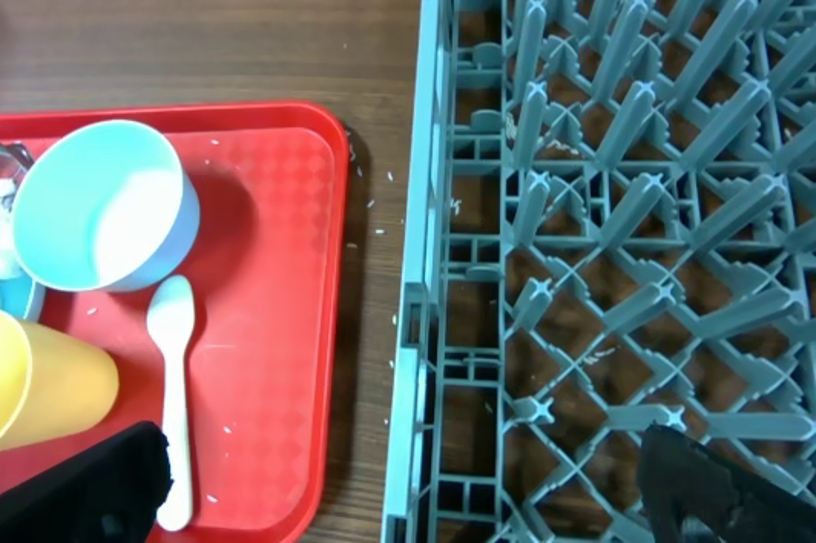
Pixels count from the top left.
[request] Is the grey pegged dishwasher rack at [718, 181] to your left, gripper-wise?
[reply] no
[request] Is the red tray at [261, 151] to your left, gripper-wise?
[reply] yes
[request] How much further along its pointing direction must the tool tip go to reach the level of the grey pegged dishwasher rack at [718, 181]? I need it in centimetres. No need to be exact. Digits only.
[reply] 23
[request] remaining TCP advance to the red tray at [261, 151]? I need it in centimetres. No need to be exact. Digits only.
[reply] 30
